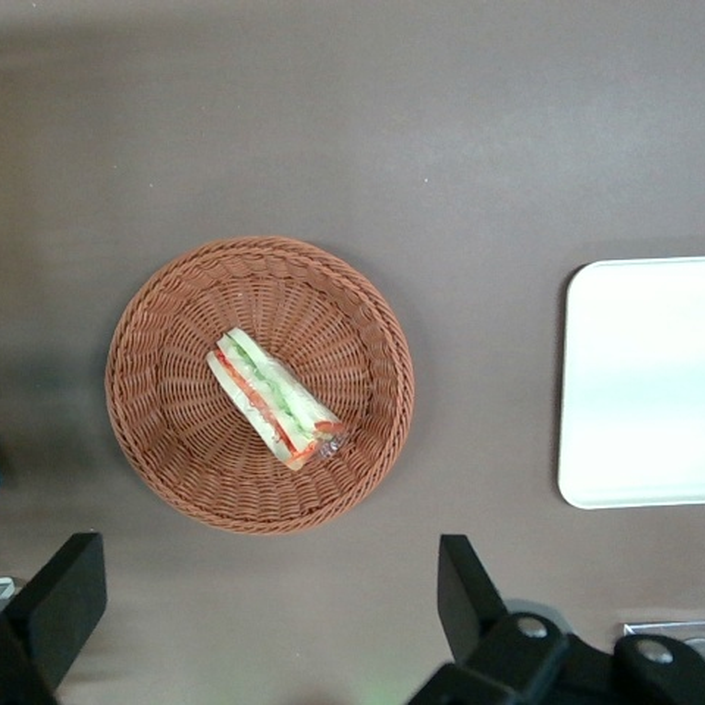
Gripper needs to go left or right to reach the sandwich? left
How far forward along the tool axis does the sandwich sit relative to the gripper's fingertips? Round it. Don't use digits. thirty-three centimetres
